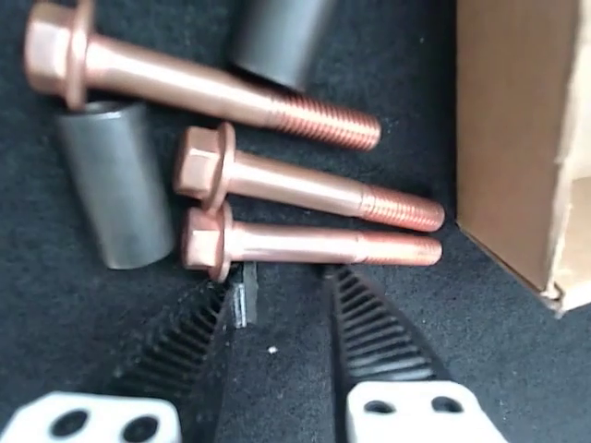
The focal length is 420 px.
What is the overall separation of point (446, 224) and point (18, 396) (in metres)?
0.155

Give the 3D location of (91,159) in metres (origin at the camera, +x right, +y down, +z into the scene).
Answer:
(-0.044, -0.013, 0.095)

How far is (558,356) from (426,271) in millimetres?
89

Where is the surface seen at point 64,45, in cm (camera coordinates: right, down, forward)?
(-4.6, -3.5, 8.6)

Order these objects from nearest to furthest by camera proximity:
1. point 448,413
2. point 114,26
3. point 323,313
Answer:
point 448,413, point 114,26, point 323,313

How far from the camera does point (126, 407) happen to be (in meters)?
0.073

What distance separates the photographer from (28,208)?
0.376ft

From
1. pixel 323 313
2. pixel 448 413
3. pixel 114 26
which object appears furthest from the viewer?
pixel 323 313

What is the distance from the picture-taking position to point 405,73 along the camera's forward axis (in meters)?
0.124

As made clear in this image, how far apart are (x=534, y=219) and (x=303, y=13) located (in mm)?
74

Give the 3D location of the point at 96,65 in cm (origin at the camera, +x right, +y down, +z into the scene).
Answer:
(-4.1, -3.2, 9.0)

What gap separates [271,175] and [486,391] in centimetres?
15.4

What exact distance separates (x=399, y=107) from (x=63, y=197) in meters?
0.100

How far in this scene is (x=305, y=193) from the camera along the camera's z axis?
0.114 m

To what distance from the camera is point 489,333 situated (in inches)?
7.02

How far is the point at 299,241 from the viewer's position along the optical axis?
0.121 metres

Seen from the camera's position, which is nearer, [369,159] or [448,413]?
[448,413]

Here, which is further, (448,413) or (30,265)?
(30,265)

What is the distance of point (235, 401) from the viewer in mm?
159

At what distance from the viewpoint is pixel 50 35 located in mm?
85

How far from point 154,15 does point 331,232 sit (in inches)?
2.94

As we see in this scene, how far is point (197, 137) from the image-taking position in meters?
0.103

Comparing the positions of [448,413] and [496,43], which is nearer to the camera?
[448,413]
